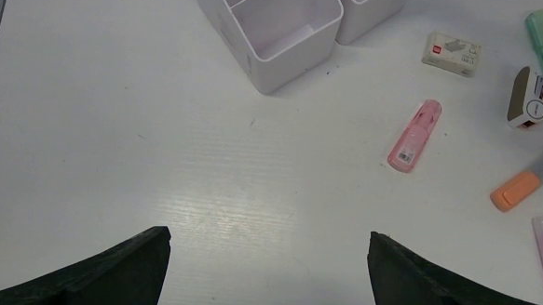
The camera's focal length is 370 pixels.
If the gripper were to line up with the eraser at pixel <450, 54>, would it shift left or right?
Right
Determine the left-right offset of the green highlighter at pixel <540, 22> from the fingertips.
Right: 290 millimeters
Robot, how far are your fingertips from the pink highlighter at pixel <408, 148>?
268 millimeters
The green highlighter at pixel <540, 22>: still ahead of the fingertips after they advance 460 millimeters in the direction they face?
Nope
